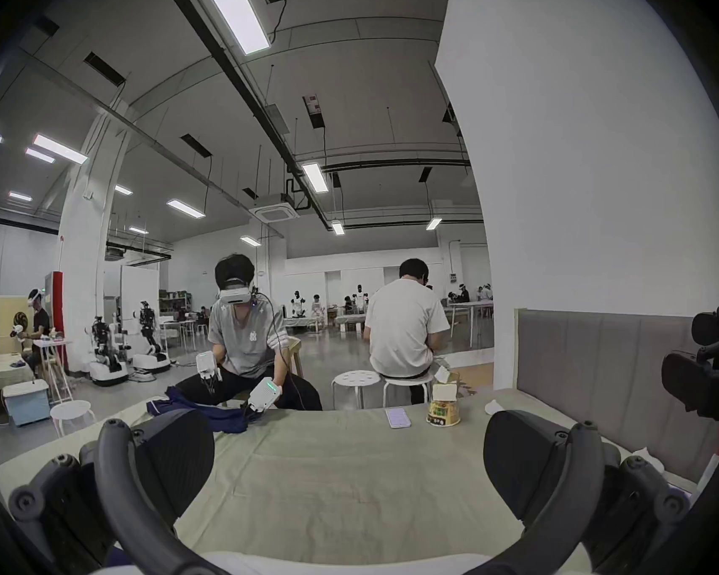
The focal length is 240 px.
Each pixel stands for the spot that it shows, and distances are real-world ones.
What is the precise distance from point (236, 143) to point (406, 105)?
4392mm

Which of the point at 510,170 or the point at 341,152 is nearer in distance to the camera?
the point at 510,170

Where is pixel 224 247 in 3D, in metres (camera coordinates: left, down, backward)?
(5.727, -1.751, -9.095)

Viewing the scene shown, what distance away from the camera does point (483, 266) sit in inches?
352.32

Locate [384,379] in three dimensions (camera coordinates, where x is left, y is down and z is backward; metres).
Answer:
(-0.159, 0.568, -1.410)

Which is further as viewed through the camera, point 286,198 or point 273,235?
point 273,235

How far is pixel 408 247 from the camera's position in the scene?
9087 millimetres

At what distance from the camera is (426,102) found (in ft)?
14.501

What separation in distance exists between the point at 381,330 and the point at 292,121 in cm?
580.9

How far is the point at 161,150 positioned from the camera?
316.0cm

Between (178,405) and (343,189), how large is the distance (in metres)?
9.038

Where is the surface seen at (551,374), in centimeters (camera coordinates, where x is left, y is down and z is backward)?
(-75.7, 32.9, -70.5)

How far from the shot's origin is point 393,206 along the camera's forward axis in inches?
390.11

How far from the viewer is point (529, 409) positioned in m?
0.707

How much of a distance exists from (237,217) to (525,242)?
33.805 feet

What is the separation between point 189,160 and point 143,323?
16.782 ft

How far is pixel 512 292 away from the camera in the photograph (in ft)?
3.956

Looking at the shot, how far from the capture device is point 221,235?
913.7 cm

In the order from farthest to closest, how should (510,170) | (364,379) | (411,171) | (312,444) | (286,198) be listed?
1. (411,171)
2. (286,198)
3. (364,379)
4. (510,170)
5. (312,444)

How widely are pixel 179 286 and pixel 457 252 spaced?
12159 millimetres

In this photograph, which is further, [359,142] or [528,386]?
[359,142]

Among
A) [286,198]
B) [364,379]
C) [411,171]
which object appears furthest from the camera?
[411,171]

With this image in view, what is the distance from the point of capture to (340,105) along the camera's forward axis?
4523mm
